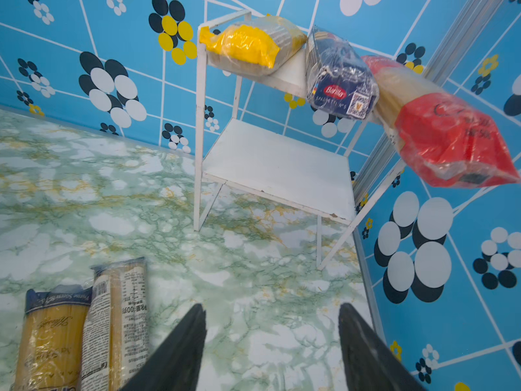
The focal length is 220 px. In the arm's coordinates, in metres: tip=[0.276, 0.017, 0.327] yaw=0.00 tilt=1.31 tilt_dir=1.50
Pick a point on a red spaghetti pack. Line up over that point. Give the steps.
Red spaghetti pack: pixel (446, 139)
Where the gripper would land: below the image
Error right in the image ≈ 0.118 m
Error up in the image ≈ 0.104 m
Image right, in the arm's axes = (cos(yaw), sin(yaw)) = (cos(0.00), sin(0.00)) = (1.000, 0.000)
Image up, in the arm's axes = (-sin(yaw), cos(yaw)) = (0.000, 1.000)
Move = error right * image right + error up * image up = 0.118 * (1.000, 0.000) + 0.104 * (0.000, 1.000) = (0.118, 0.104) m
Target = tip + move = (0.276, 0.017) + (0.118, 0.104) = (0.394, 0.121) m
Distance to move = sqrt(0.118^2 + 0.104^2) = 0.157 m
Already lined up (within 0.02 m)? 0.157 >= 0.02, so no
